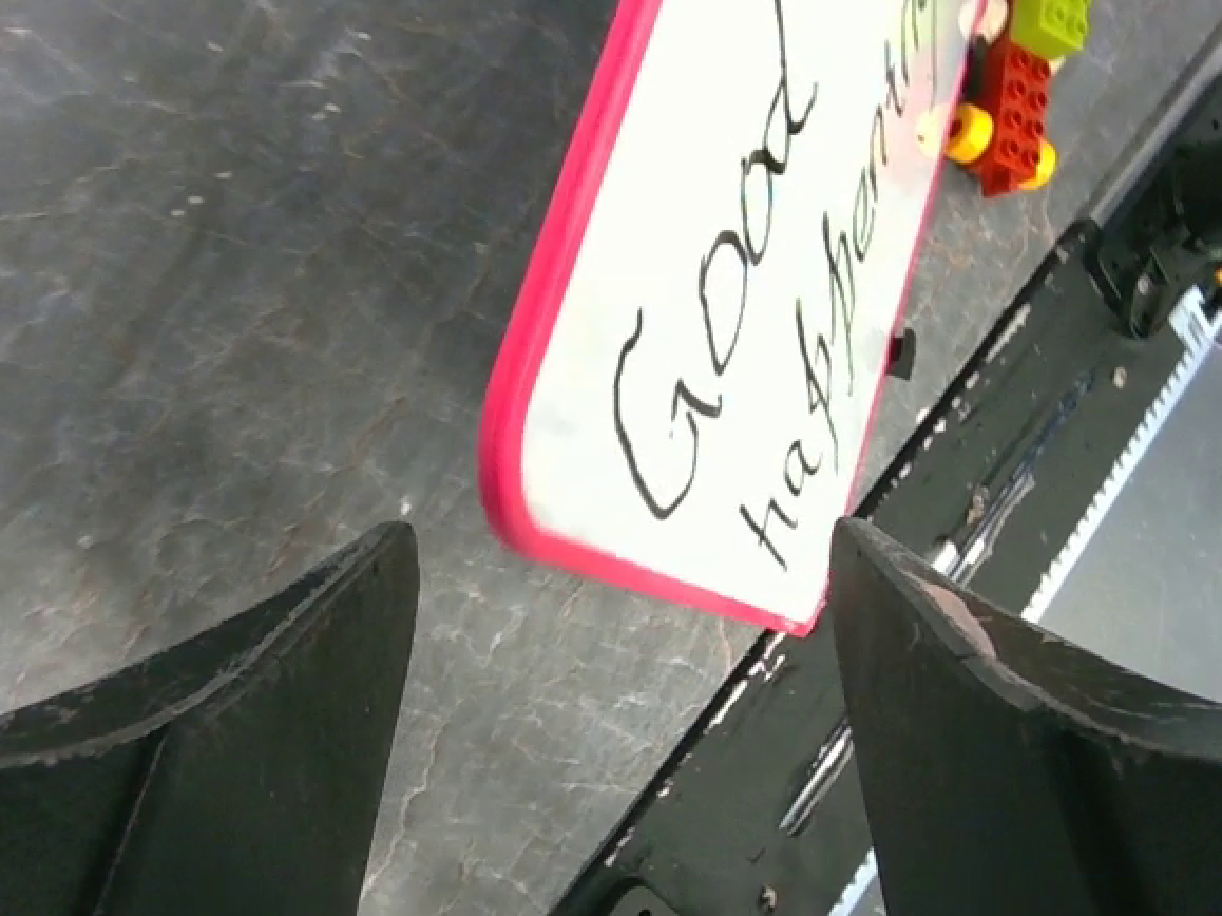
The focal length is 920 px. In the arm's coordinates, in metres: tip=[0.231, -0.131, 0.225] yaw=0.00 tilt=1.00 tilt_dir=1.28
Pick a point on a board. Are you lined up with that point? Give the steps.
Board: at (686, 374)
Spot straight below the gripper: (575, 532)
Offset right in the image ~ 0.037 m
Offset up in the image ~ 0.033 m
Image right, in the arm's axes = (cos(yaw), sin(yaw)) = (cos(0.00), sin(0.00)) = (1.000, 0.000)
Image up, in the arm's axes = (-sin(yaw), cos(yaw)) = (0.000, 1.000)
Move = offset right * image right + offset up * image up = 0.037 * (1.000, 0.000) + 0.033 * (0.000, 1.000) = (0.037, 0.033) m
Goal = tip + move = (0.231, -0.131) + (0.037, 0.033) = (0.268, -0.098) m
Distance to move = sqrt(0.037**2 + 0.033**2) = 0.050 m
Lined up (within 0.02 m)? 0.050 >= 0.02, so no
